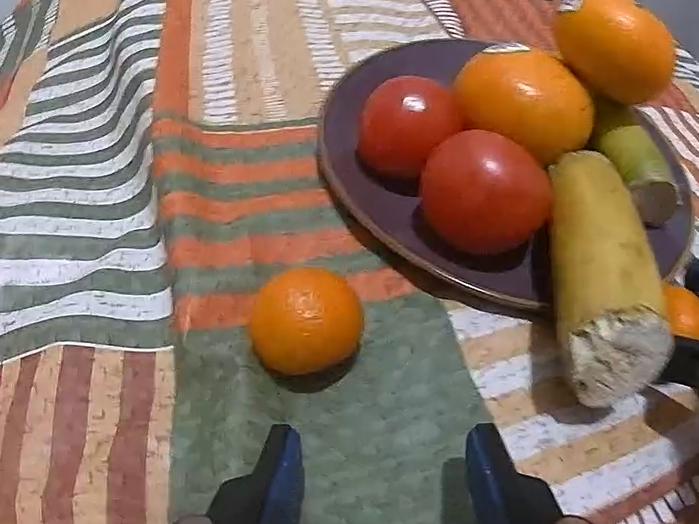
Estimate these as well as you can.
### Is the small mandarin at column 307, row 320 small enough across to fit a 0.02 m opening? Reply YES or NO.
NO

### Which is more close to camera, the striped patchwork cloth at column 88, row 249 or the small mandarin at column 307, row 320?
small mandarin

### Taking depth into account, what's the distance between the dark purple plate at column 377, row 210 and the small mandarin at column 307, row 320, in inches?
2.8

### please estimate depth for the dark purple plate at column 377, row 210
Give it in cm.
19.0

